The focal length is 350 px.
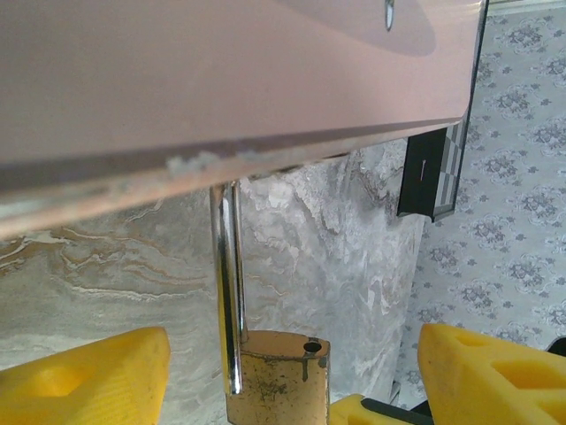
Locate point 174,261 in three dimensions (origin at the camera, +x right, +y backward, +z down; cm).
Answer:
(-4.3, -14.1, 2.0)

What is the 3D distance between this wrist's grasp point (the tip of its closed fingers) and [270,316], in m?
0.124

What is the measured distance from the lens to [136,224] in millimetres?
122

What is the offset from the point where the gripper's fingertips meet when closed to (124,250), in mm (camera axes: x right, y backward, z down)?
(-56, -27, -22)

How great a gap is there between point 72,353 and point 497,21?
1757 millimetres

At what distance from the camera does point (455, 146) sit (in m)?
0.437

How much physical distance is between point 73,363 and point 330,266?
224 mm

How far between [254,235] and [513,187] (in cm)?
137.3

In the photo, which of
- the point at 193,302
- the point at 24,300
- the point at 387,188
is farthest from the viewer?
the point at 387,188

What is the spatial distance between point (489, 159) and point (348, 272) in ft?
4.131

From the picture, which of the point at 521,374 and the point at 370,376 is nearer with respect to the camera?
the point at 521,374

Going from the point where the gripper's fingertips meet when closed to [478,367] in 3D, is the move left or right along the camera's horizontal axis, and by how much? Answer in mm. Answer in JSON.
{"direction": "right", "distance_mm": 36}

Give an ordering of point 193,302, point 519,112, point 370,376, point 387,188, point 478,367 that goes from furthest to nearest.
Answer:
point 519,112 > point 370,376 > point 387,188 > point 193,302 > point 478,367

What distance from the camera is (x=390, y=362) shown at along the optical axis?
0.569 metres

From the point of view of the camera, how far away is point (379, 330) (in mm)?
466

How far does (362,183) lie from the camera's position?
31.1 centimetres

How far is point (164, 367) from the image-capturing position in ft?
0.300

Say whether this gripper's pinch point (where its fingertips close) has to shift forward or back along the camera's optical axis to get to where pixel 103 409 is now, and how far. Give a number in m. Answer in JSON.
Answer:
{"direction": "back", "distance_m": 0.029}

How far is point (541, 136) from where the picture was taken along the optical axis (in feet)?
4.032

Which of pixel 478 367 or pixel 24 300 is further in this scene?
pixel 24 300

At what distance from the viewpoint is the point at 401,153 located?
1.302 feet

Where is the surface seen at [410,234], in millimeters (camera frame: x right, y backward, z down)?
(196, -522, 32)

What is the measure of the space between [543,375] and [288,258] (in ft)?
0.526

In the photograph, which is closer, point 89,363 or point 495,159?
point 89,363

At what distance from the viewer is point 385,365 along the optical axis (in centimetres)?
53.8

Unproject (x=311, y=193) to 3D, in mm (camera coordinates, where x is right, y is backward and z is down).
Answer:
(21, -233, -13)

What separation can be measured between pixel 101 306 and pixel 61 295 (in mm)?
15
